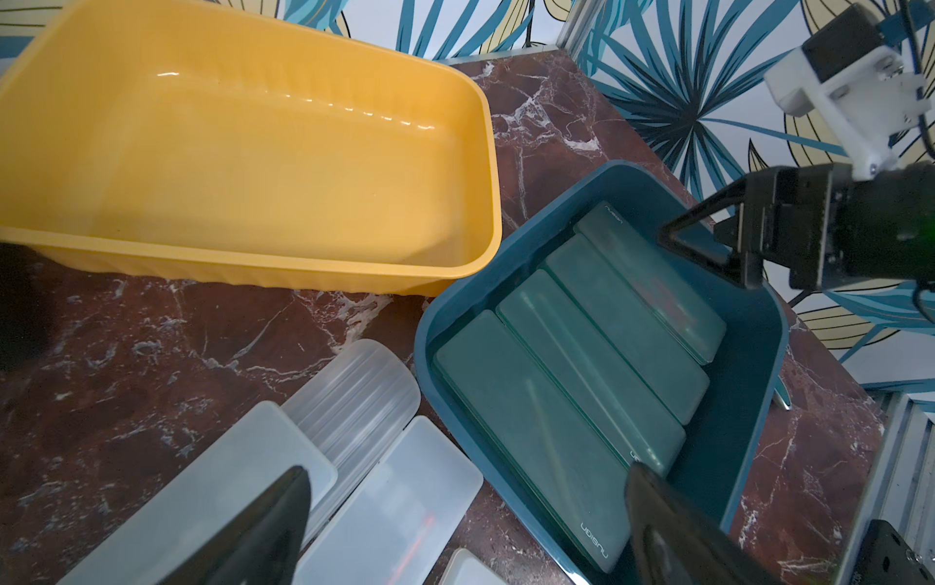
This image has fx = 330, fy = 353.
Before grasping the empty yellow tub @ <252, 178>, what lateral and vertical alignment move is needed (millimeters)?

Shift 204 millimeters to the left and 37 millimeters up.

What distance lies between the teal storage box @ <430, 323> and the tips of the gripper (millimeters)?

148 millimeters from the fingertips.

How far forward of the tool tip is the empty yellow tub @ <252, 178>, along the tool axis (millimeters)?

263 millimeters forward.

